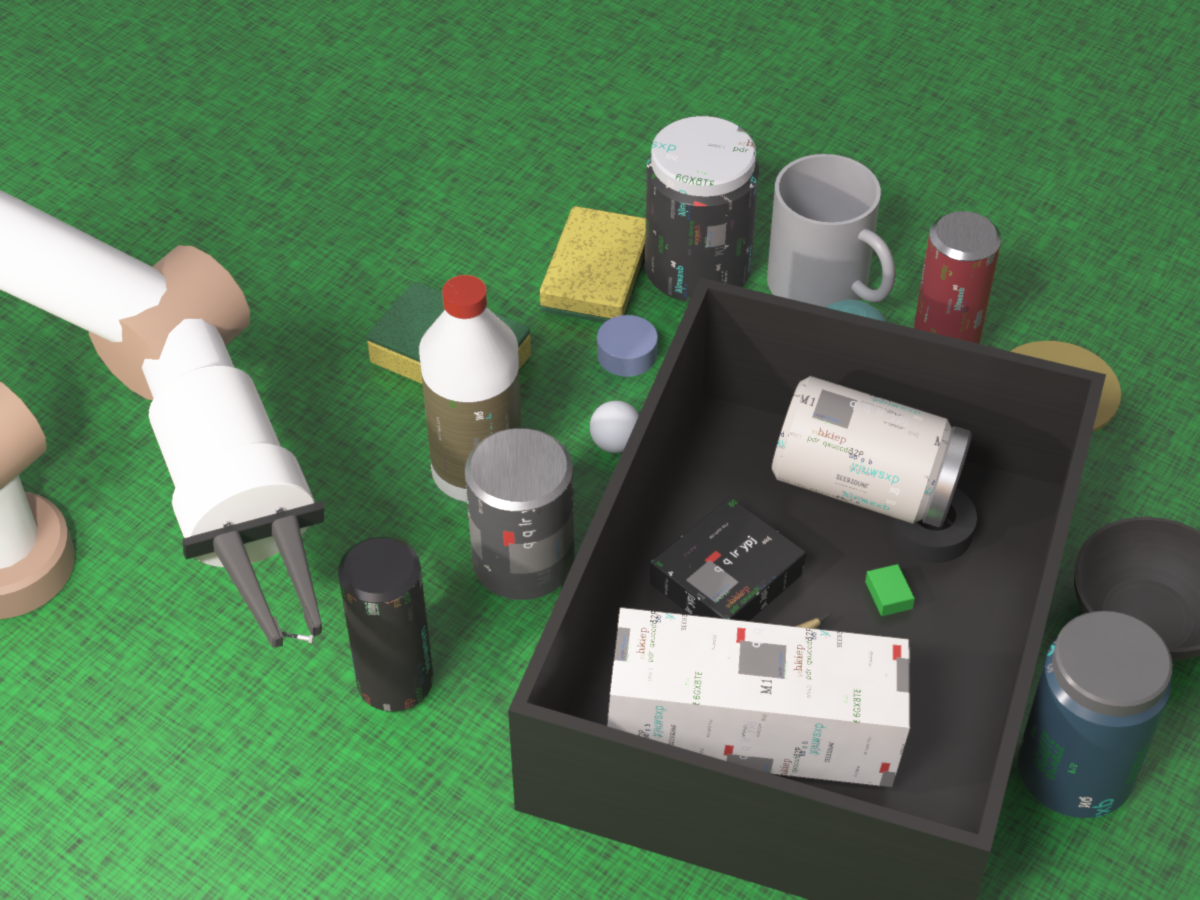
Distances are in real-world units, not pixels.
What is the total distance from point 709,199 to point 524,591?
34.5 centimetres

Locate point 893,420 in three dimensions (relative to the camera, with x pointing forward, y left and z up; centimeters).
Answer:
(139.2, -20.6, 2.1)

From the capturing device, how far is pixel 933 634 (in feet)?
4.575

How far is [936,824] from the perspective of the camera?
3.816 feet

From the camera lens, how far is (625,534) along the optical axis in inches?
54.64

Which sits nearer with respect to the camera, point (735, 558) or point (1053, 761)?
point (1053, 761)

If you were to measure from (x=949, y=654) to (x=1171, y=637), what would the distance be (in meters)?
0.158

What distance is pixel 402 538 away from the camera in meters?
1.455

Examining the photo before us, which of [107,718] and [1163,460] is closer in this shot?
[107,718]

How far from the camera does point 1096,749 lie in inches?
48.56

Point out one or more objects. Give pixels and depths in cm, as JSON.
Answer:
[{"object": "mug", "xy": [826, 248], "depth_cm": 154.7}, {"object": "cylinder", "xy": [627, 345], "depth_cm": 155.2}]

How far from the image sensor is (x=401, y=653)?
51.32 inches

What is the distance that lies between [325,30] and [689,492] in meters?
0.647

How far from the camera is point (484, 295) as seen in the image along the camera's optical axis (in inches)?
53.31

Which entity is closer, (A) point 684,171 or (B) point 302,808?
(B) point 302,808

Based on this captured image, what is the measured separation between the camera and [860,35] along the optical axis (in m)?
1.841

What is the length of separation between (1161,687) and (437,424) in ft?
1.751

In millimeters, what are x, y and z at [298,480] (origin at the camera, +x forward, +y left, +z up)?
(1239, 189, -19)
